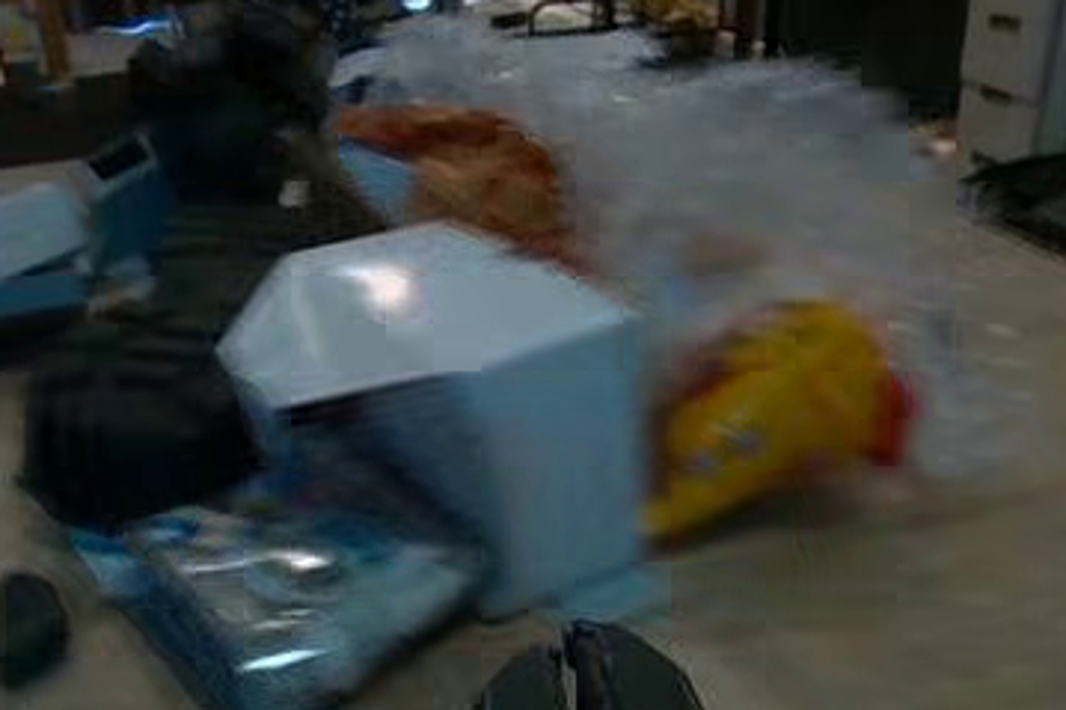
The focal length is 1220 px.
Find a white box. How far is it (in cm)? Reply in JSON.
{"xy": [452, 381], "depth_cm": 25.1}
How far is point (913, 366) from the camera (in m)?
0.32
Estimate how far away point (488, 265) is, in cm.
29.4
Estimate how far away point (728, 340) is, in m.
0.30
